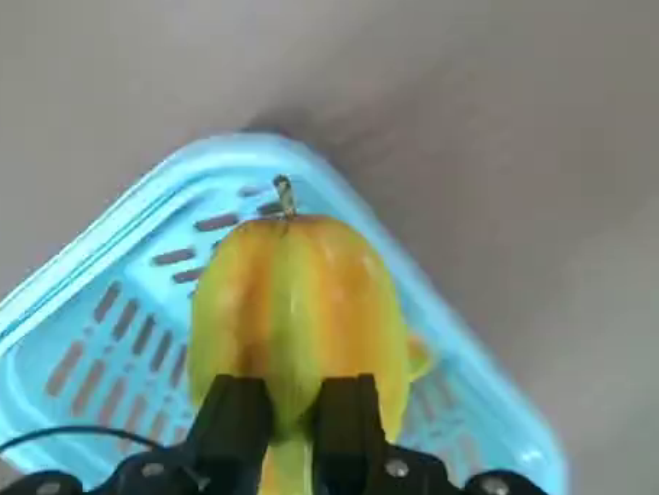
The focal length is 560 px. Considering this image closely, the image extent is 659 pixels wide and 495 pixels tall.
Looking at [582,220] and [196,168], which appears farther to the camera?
[582,220]

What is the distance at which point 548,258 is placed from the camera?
484 millimetres

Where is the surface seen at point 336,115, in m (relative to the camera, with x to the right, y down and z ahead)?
(0.006, -0.100, 0.419)

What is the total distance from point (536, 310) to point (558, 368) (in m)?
0.073

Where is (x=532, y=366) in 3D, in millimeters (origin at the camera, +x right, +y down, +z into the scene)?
(192, 113, 534)

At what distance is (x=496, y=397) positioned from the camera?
31.0 cm

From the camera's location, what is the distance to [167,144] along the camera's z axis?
0.418m

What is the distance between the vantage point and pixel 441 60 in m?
0.407

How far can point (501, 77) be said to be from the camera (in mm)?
415

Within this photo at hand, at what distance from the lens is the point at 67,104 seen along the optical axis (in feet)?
1.315

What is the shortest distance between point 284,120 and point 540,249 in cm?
24.4

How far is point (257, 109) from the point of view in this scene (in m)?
0.412

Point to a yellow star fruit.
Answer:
(293,306)

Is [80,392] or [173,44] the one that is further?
[173,44]

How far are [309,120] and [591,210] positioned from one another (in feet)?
0.817

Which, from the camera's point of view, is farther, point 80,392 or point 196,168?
point 80,392

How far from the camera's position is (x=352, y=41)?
0.397m

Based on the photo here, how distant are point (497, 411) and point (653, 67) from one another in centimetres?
29.5
